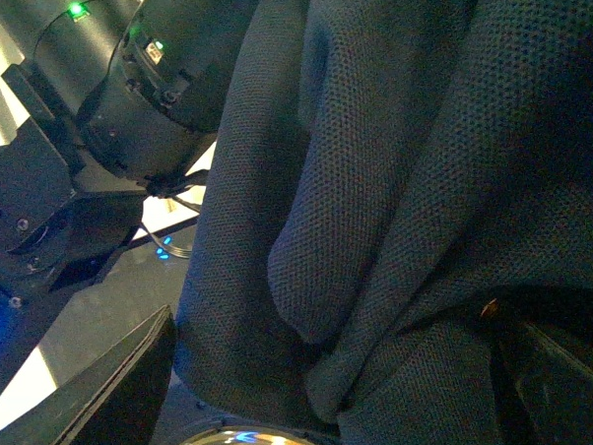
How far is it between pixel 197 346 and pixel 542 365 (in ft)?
0.254

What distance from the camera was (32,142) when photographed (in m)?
0.148

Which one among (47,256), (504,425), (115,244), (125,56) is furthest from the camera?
(115,244)

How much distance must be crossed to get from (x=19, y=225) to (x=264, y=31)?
123 mm

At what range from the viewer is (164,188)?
176mm

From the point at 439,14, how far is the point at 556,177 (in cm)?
3.6

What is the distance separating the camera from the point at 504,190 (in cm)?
6.9

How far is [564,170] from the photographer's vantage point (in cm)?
6.9

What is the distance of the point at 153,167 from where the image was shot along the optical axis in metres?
0.161

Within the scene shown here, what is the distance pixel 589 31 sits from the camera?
55 mm

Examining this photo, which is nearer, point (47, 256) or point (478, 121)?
point (478, 121)

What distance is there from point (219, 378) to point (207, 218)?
40 millimetres

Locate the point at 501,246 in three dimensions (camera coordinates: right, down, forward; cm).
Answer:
(3.9, 0.5, 7.5)

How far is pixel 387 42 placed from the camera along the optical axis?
2.76 inches

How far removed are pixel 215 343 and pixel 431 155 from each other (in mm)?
66

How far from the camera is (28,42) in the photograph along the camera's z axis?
5.96 inches

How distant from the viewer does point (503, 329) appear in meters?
0.089

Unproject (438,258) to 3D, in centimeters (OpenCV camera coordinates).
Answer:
(2.6, 0.6, 7.0)

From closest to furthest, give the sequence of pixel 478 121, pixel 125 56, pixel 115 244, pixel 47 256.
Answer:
pixel 478 121 < pixel 125 56 < pixel 47 256 < pixel 115 244

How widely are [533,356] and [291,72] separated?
82mm

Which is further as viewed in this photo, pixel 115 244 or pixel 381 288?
pixel 115 244

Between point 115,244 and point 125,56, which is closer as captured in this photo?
point 125,56

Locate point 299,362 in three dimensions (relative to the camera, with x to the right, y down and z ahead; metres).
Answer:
(0.001, 0.037, 0.102)
